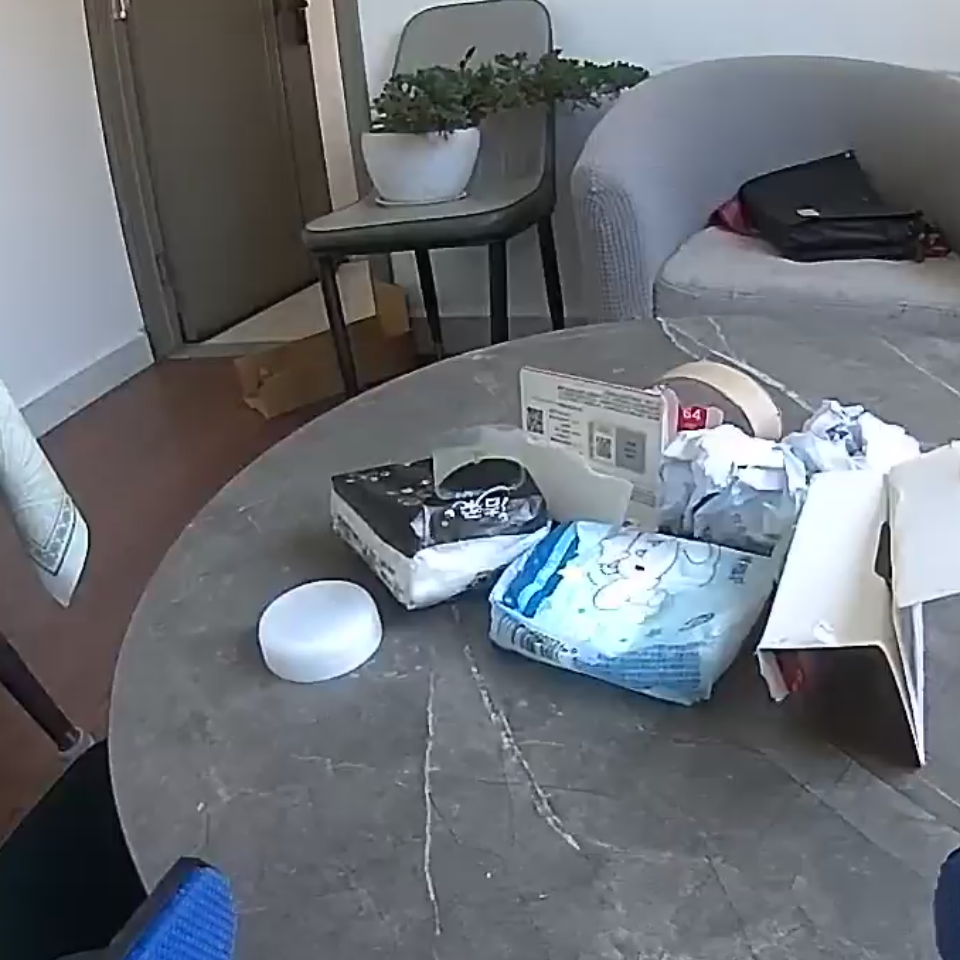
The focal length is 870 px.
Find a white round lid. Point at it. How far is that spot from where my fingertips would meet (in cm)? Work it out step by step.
Where the fingertips would meet: at (590, 843), depth ≈ 12.9 cm
White round lid: at (320, 627), depth ≈ 26.1 cm
Ahead = object depth − fingertip depth = 26.1 − 12.9 = 13.2 cm
Right of the fingertips ≈ -8.2 cm
Down from the fingertips ≈ -2.9 cm
Distance = √(ahead² + right² + down²) = √(13.2² + (-8.2)² + (-2.9)²) = 15.8 cm
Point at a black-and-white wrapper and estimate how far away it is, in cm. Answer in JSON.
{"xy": [431, 521], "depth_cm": 26.3}
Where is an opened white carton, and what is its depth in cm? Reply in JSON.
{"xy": [884, 592], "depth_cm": 20.5}
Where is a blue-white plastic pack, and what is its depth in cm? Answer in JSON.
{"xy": [636, 606], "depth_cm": 25.7}
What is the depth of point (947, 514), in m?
0.206
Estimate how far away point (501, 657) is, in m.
0.261
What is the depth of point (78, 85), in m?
1.746
